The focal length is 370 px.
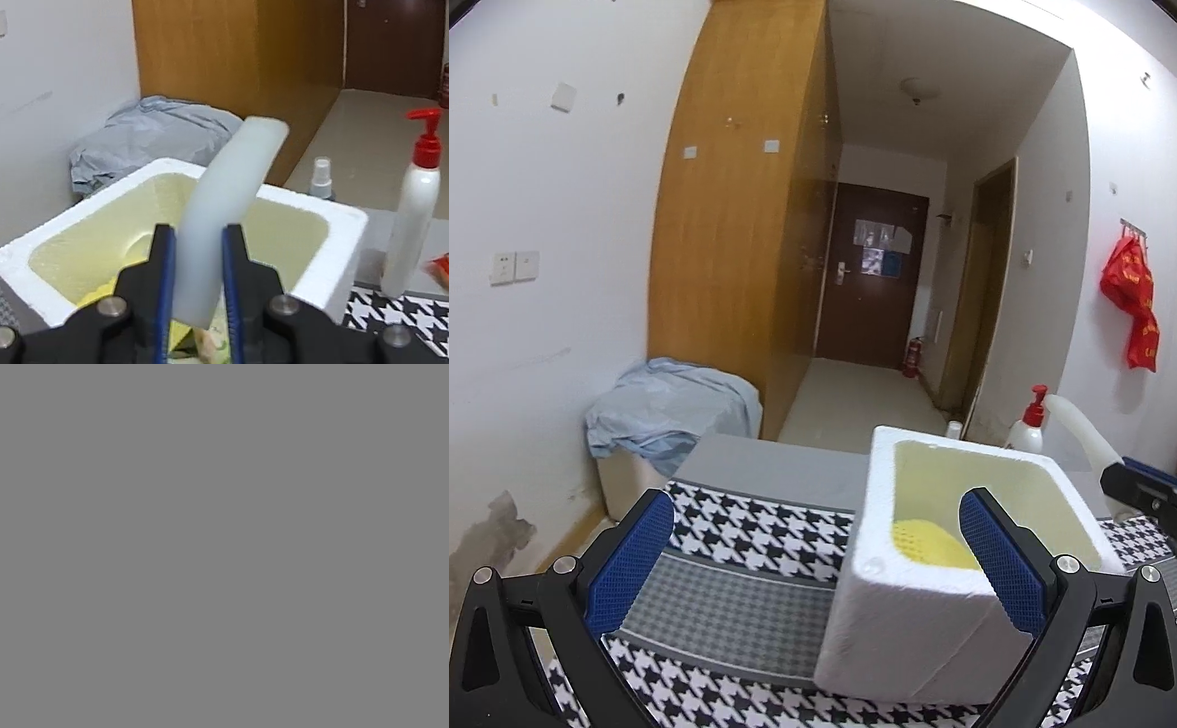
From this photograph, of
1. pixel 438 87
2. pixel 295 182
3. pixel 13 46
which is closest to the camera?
pixel 13 46

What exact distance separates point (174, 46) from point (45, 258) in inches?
56.13

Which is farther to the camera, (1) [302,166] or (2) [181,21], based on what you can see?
(1) [302,166]

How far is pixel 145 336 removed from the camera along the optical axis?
0.075 meters

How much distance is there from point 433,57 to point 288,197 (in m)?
3.744

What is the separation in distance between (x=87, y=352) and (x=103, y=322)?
10 millimetres

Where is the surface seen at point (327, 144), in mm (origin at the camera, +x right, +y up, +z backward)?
(719, 250, -2511)

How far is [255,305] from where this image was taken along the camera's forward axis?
0.087 metres

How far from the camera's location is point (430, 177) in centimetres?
30.4

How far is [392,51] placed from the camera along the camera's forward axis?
10.800ft

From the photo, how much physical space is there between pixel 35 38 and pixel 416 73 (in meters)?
3.474

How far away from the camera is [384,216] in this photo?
49.2cm

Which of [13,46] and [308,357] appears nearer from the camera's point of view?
[308,357]

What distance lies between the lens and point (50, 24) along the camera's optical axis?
1.118m

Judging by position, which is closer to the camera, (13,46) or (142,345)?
(142,345)

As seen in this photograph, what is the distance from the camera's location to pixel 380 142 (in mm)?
2498

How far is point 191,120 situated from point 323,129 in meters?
1.577

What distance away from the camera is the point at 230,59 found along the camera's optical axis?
55.66 inches

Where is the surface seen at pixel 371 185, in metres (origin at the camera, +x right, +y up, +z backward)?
(0.839, -0.036, -2.004)

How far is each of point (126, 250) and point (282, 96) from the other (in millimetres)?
1561

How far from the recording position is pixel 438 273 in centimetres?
37.9

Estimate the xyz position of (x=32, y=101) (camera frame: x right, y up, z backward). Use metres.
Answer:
(-0.667, 0.266, -1.137)

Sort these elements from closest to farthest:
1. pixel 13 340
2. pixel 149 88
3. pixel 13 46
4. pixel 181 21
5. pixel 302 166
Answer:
pixel 13 340, pixel 13 46, pixel 181 21, pixel 149 88, pixel 302 166
